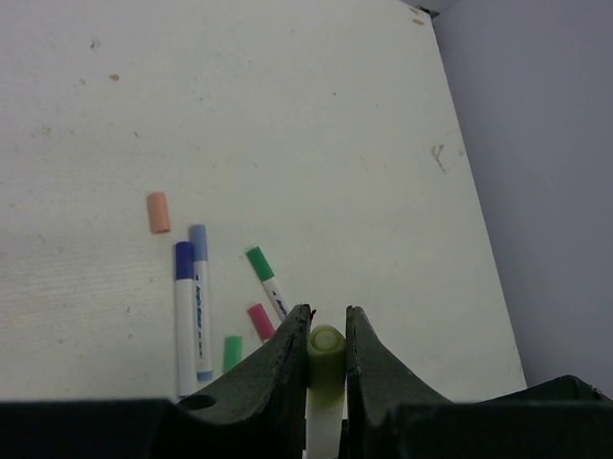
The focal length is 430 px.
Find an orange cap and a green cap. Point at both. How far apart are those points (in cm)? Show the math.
Orange cap: at (159, 224), depth ≈ 32.7 cm
Green cap: at (255, 256), depth ≈ 38.2 cm
Offset across the image ≈ 6.6 cm
Depth offset = 38.2 - 32.7 = 5.5 cm
Distance = sqrt(offset across the image^2 + depth offset^2) = sqrt(6.6^2 + 5.5^2) = 8.6 cm
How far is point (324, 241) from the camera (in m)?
0.452
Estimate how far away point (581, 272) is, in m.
0.660
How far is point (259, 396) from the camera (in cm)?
7.7
